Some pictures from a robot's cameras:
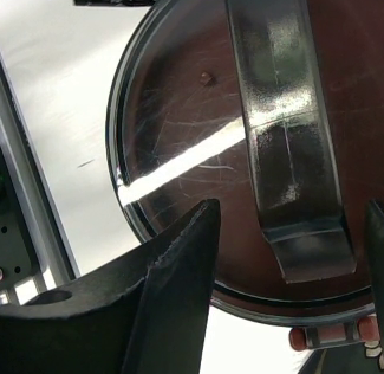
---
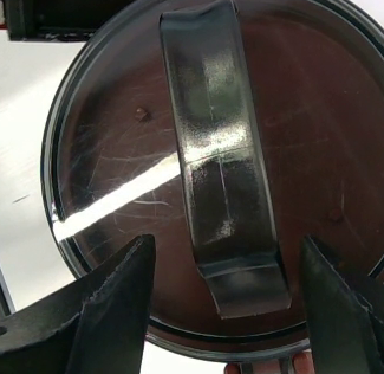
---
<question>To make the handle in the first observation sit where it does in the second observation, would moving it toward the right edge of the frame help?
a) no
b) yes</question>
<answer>a)</answer>
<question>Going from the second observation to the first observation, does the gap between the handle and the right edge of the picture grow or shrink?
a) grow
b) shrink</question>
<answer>b)</answer>
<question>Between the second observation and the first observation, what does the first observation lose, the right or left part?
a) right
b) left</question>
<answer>a)</answer>
